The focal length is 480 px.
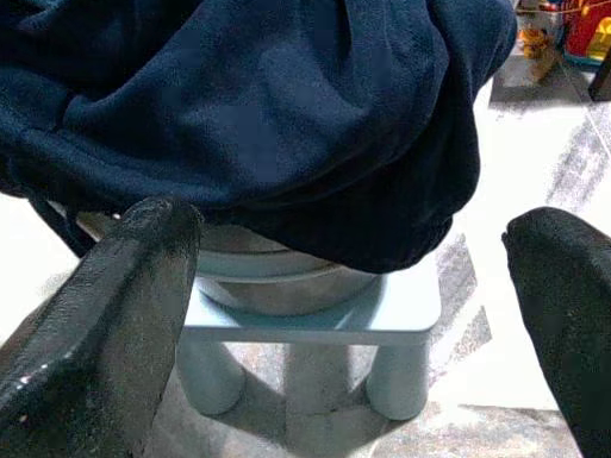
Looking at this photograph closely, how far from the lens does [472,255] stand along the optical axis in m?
0.80

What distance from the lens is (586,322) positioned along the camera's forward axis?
7.4cm

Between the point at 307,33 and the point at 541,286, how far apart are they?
117 millimetres

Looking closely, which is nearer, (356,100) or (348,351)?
(356,100)

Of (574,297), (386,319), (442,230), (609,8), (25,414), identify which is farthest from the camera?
(609,8)

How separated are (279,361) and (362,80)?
628mm

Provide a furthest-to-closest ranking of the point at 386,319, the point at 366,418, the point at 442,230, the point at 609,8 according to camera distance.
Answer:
1. the point at 609,8
2. the point at 366,418
3. the point at 386,319
4. the point at 442,230

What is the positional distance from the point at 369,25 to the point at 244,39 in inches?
1.65

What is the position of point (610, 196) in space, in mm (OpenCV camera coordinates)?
(544, -57, 838)

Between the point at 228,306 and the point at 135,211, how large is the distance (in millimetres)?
408

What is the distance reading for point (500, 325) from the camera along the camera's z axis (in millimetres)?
727

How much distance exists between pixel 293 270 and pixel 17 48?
0.18 meters

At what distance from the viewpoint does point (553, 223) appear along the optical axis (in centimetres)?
8.9

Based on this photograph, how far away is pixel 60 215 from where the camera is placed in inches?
9.22

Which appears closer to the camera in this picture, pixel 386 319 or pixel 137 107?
pixel 137 107

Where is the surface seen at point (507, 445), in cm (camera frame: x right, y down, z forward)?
(27.0, 28.9, 63.9)

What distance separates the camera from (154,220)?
0.278 ft

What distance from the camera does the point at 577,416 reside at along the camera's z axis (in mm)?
79

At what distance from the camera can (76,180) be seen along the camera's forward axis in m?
0.18

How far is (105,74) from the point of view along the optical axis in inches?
6.88

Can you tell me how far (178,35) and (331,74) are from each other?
0.174 feet

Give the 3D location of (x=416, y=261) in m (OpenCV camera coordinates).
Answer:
(0.061, 0.018, 0.263)

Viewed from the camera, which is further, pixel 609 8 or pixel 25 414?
pixel 609 8
